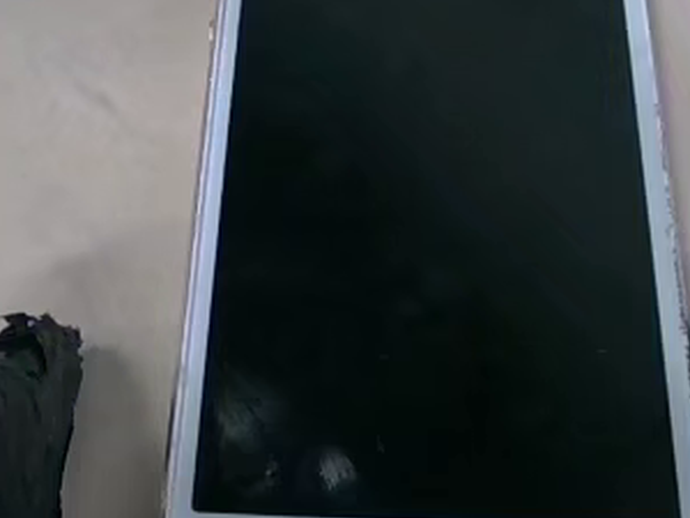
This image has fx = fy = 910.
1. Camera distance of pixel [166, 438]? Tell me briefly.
The depth is 4.0 inches.
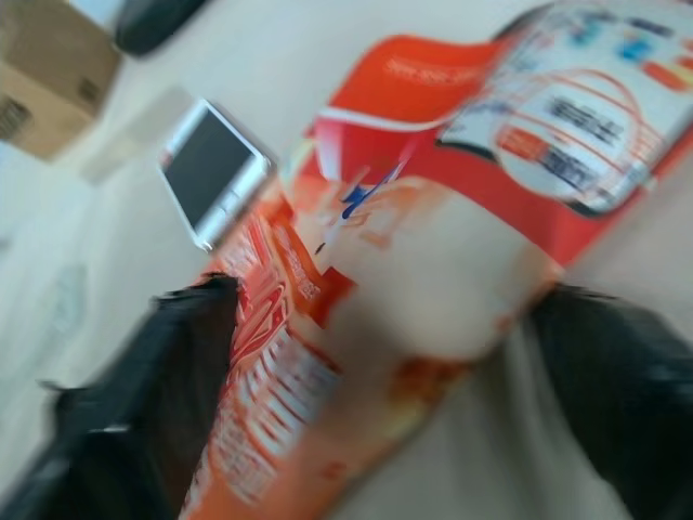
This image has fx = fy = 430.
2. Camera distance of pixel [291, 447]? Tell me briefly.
The depth is 4.0 inches.
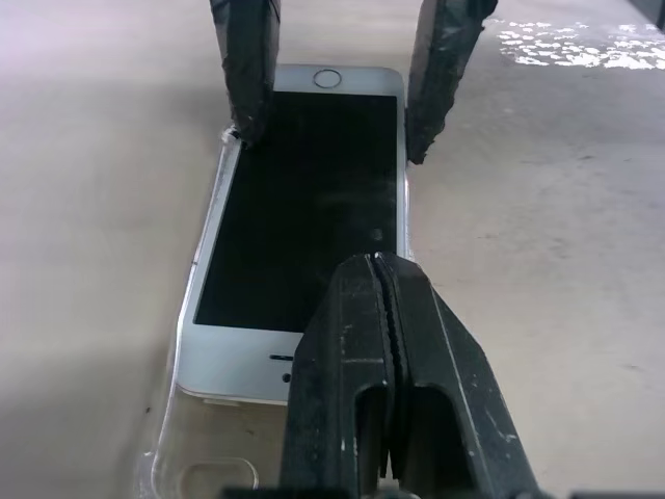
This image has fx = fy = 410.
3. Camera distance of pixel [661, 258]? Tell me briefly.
The depth is 4.6 inches.
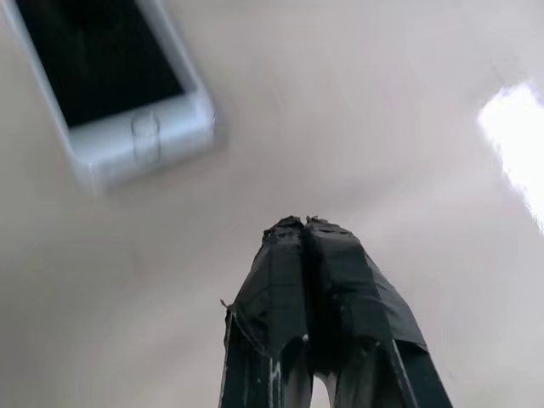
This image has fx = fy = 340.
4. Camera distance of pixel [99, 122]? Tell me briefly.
The depth is 5.1 inches.
